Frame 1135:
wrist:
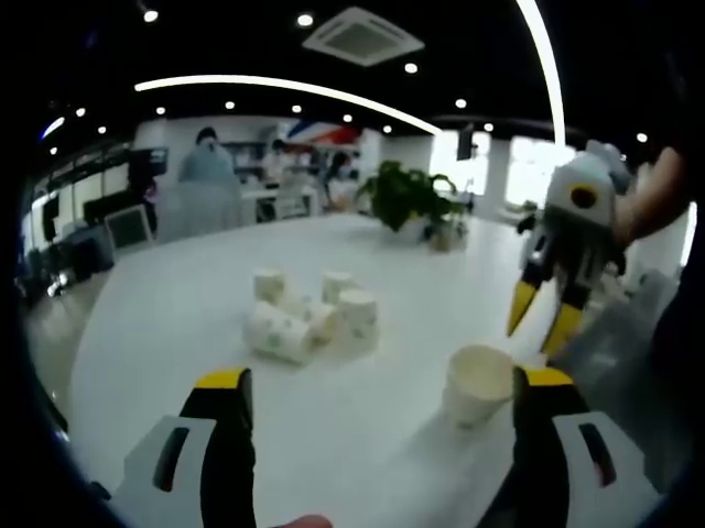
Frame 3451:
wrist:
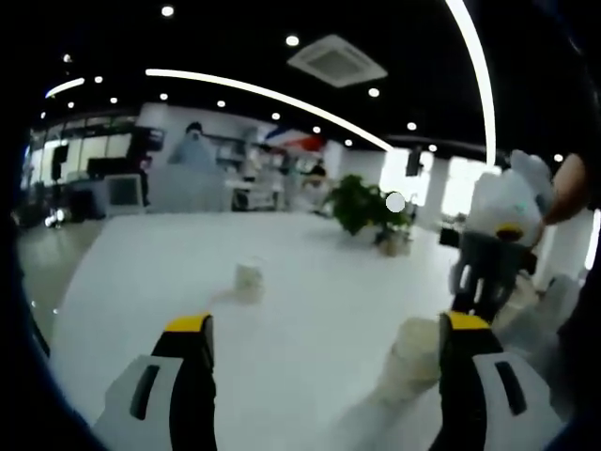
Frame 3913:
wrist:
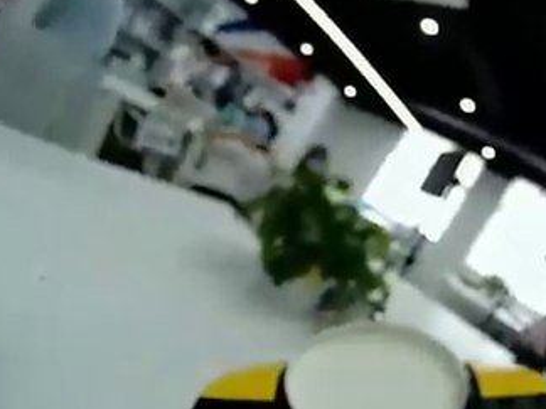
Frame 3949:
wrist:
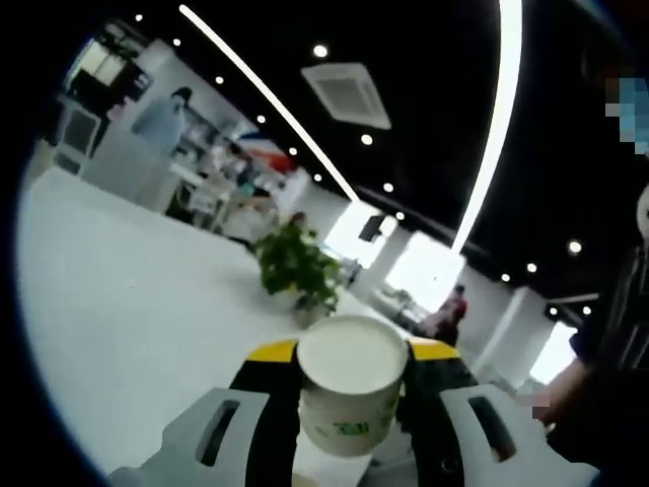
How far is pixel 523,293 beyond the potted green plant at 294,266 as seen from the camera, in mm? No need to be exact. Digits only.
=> 3178
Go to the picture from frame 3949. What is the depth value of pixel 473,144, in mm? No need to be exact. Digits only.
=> 2102
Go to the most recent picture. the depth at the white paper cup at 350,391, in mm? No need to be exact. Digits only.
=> 75
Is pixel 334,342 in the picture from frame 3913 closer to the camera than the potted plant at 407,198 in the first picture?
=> Yep
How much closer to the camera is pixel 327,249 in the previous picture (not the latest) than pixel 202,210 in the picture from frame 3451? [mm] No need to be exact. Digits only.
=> 232
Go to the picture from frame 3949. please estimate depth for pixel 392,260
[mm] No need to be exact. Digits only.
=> 5432
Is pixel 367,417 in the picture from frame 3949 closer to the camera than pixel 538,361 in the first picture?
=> Yep
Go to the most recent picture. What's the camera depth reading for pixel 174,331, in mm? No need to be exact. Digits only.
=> 321
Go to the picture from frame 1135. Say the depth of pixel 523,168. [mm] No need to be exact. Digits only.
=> 4074
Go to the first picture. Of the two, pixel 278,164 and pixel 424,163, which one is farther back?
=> pixel 424,163
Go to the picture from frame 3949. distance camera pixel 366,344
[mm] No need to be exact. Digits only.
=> 96
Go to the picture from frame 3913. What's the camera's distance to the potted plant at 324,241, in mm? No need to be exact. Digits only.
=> 718
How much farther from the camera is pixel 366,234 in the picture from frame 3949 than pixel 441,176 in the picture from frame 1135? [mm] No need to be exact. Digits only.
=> 1499
